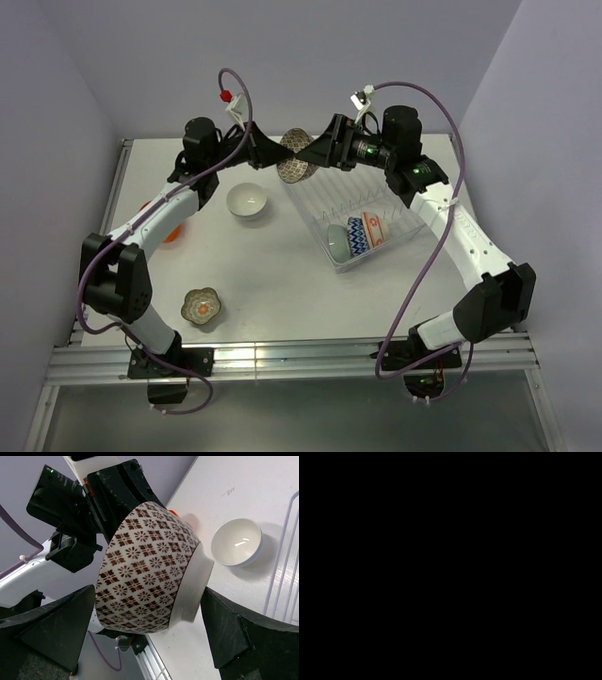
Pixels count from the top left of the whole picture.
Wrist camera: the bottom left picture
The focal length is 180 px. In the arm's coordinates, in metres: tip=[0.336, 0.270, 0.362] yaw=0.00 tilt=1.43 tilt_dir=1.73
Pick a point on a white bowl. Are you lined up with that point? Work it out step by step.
White bowl: pixel (236, 542)
Going straight down, the gripper lands at: (280, 632)
Error right in the picture ≈ -0.031 m
Error up in the picture ≈ 0.217 m
Picture right, in the arm's axes = (cos(yaw), sin(yaw)) = (cos(0.00), sin(0.00)) = (1.000, 0.000)
Picture up, in the arm's axes = (-sin(yaw), cos(yaw)) = (0.000, 1.000)
Move = error right × picture right + error up × picture up = -0.031 × (1.000, 0.000) + 0.217 × (0.000, 1.000) = (-0.031, 0.217) m
Goal = tip + move = (0.336, 0.270) + (-0.031, 0.217) = (0.305, 0.487) m
Distance to move = √((-0.031)² + 0.217²) = 0.219 m
Lined up (within 0.02 m)? 0.219 ≥ 0.02, so no
